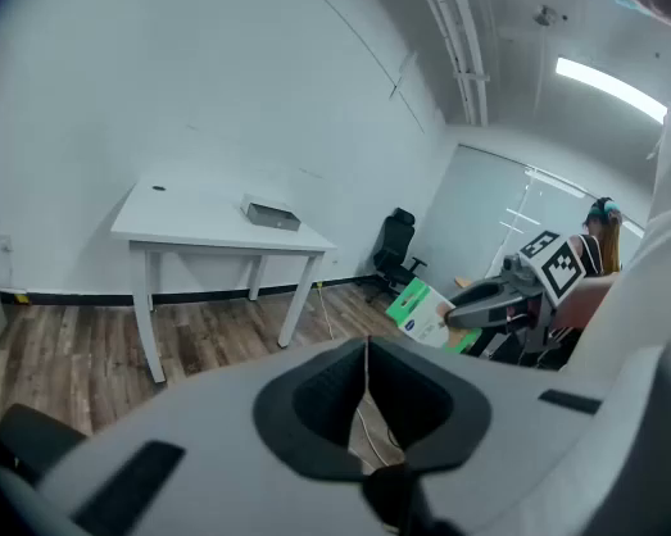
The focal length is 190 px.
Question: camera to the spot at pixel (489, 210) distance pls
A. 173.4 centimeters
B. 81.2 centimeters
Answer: A

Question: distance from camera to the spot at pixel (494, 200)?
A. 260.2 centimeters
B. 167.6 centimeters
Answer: B

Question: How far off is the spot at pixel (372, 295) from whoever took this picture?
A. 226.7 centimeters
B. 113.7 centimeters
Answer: A

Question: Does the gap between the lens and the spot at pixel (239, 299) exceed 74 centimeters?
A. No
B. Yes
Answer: B

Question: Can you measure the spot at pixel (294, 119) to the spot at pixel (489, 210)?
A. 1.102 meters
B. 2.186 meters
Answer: B

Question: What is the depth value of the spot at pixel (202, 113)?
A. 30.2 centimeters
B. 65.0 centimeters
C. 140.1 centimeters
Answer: B

